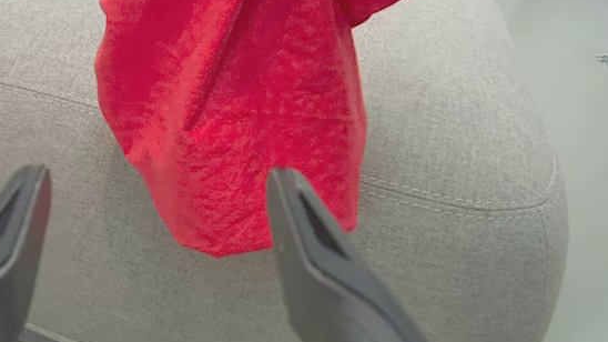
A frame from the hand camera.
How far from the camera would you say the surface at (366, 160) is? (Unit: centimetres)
The distance between the lens and the surface at (366, 160) is 34.9 cm.
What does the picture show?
A gripper's two dark jaws are in front of a red cloth draped over a grey upholstered surface with stitched seams.
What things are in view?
A red cloth, a grey upholstered piece of furniture, and two dark gripper jaws.
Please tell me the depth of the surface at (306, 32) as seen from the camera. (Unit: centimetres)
The range from the camera to the surface at (306, 32) is 24.1 cm.
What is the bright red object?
A piece of fabric
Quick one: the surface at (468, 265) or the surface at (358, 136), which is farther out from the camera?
In terms of distance to the camera, between the surface at (358, 136) and the surface at (468, 265) the larger belongs to the surface at (468, 265).
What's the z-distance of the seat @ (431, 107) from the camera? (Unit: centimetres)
In camera coordinates, the seat @ (431, 107) has a depth of 38.3 cm.
